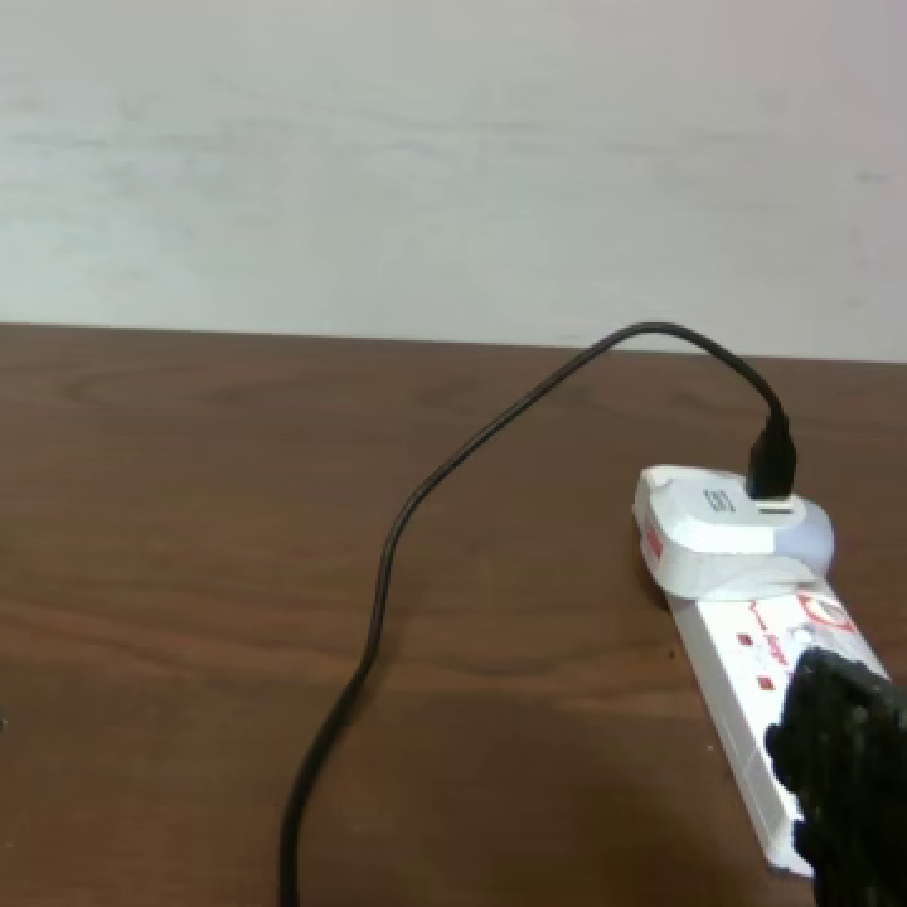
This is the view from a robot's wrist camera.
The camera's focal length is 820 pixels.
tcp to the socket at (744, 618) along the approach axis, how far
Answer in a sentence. Along where the gripper points, the separation between its tips and the socket at (744, 618) is 7.6 in.
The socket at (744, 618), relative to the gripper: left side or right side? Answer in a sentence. Aligning the TCP with the socket at (744, 618) requires a shift to the right.
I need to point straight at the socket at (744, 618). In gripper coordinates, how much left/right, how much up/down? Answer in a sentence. Aligning the claw with the socket at (744, 618) in the end effector's frame takes 6.1 in to the right and 4.8 in down.
